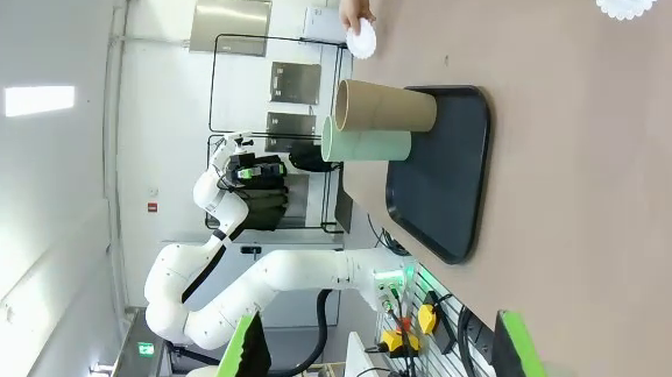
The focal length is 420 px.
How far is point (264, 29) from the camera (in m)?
4.01
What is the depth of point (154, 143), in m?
4.01
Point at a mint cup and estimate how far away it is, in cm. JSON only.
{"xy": [370, 144], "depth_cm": 75.0}
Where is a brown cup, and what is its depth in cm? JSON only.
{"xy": [365, 105], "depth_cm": 63.6}
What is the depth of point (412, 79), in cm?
78.5
